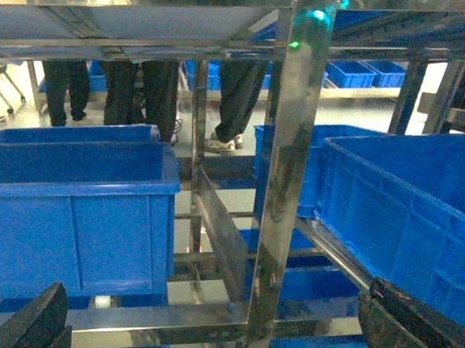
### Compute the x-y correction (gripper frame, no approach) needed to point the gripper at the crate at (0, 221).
240 mm to the left and 176 mm down

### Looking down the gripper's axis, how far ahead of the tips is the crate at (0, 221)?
approx. 306 mm

